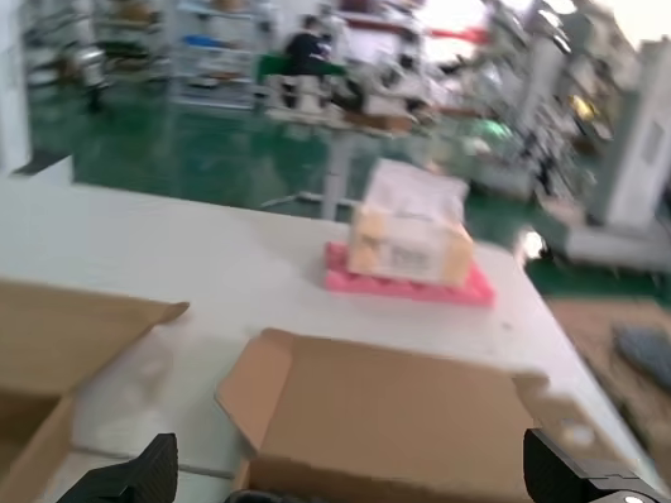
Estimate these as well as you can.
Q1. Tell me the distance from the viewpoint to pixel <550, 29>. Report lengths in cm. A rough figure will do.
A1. approx. 278 cm

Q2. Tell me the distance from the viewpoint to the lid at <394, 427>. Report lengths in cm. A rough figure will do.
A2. approx. 40 cm

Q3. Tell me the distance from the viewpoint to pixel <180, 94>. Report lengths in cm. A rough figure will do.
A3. approx. 578 cm

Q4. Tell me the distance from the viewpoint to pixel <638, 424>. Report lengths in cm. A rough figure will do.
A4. approx. 104 cm

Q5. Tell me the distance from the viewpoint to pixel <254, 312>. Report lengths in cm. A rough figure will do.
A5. approx. 59 cm

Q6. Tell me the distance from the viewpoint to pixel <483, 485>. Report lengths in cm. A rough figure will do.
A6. approx. 34 cm

